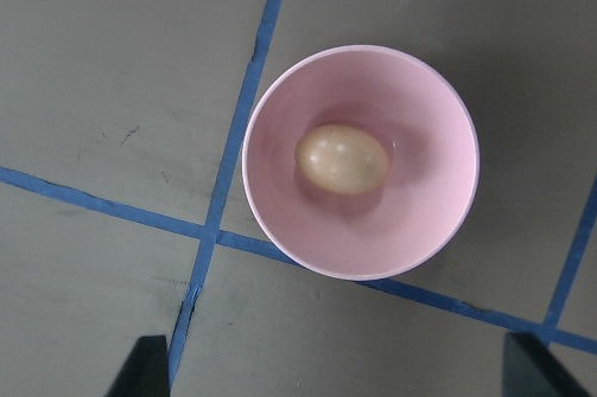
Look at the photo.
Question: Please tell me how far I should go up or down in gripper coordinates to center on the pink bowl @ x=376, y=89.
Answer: Up 0.076 metres

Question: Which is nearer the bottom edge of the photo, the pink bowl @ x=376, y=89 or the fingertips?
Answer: The fingertips

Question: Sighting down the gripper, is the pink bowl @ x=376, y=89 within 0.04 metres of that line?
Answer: No

